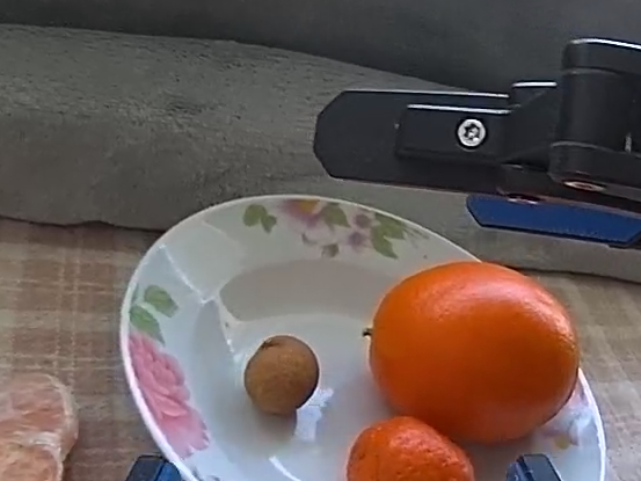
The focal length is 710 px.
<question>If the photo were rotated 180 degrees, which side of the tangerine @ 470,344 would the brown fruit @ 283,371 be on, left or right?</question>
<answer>right</answer>
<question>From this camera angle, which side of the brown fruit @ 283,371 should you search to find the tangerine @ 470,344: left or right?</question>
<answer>right</answer>
